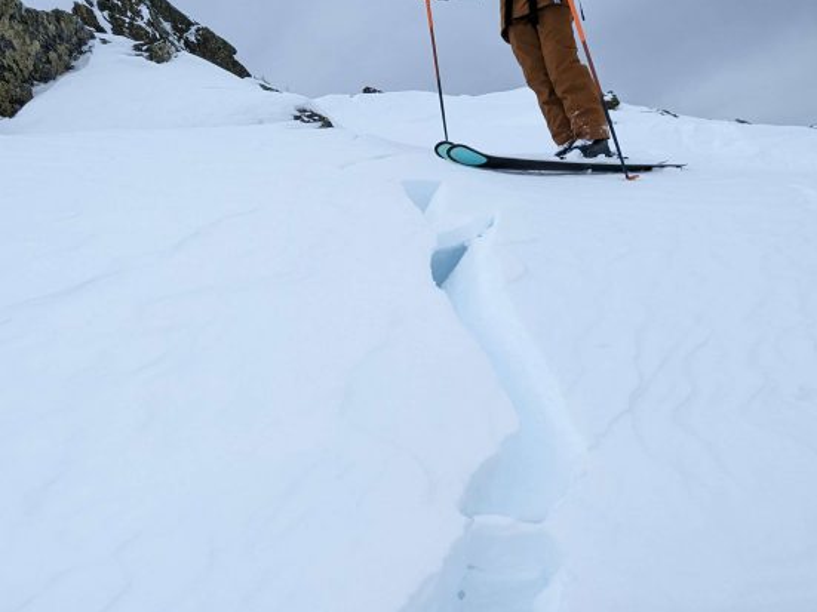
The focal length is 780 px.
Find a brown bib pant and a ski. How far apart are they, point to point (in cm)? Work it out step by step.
Brown bib pant: at (558, 74), depth ≈ 419.9 cm
Ski: at (544, 165), depth ≈ 428.4 cm
Gap across the image ≈ 45.7 cm
Depth gap = 428.4 - 419.9 = 8.5 cm
Distance = sqrt(gap across the image^2 + depth gap^2) = sqrt(45.7^2 + 8.5^2) = 46.5 cm
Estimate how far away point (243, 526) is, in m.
1.90
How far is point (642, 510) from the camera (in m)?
1.97
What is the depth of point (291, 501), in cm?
195.5
